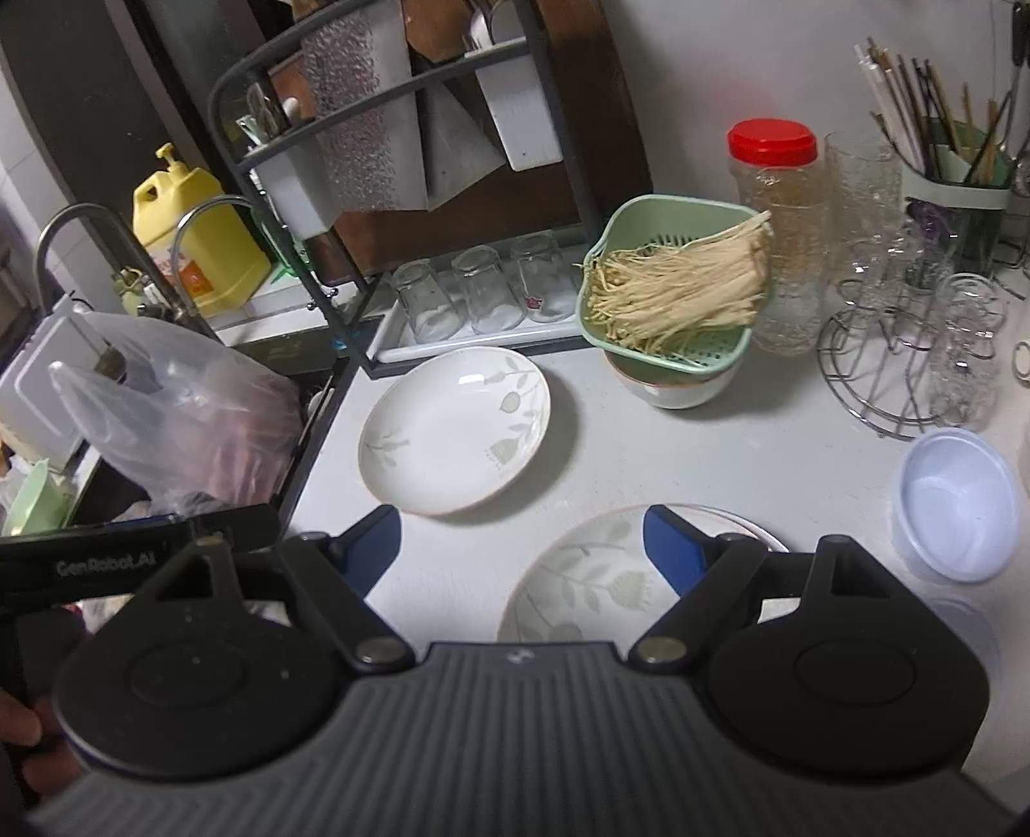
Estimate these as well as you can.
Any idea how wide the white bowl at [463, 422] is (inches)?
Probably around 7 inches.

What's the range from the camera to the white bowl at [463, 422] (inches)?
The white bowl at [463, 422] sits about 17 inches away.

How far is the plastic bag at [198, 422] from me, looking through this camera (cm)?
That's 44 centimetres.

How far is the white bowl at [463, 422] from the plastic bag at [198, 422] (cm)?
Looks like 30 centimetres.

